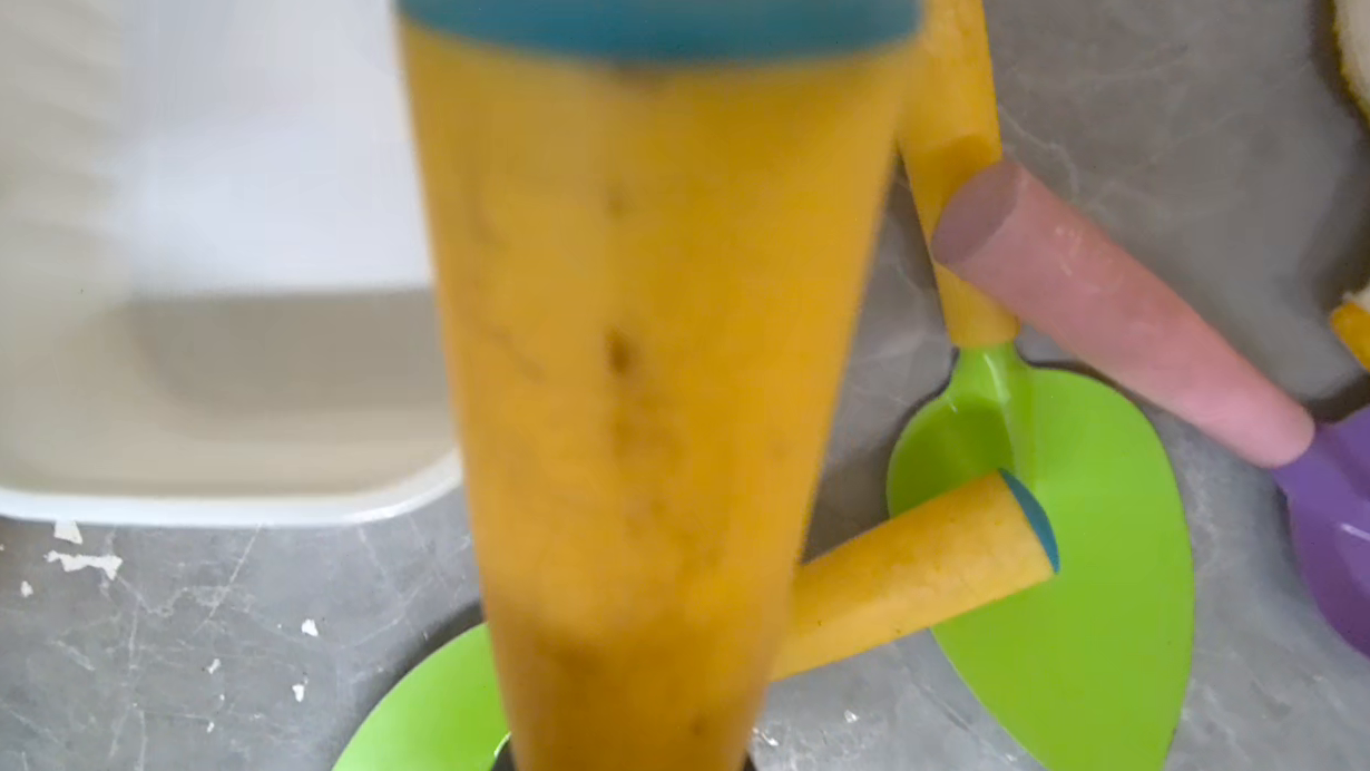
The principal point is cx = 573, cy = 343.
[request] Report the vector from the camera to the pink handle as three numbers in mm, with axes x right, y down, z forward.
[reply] (93, -21, 164)
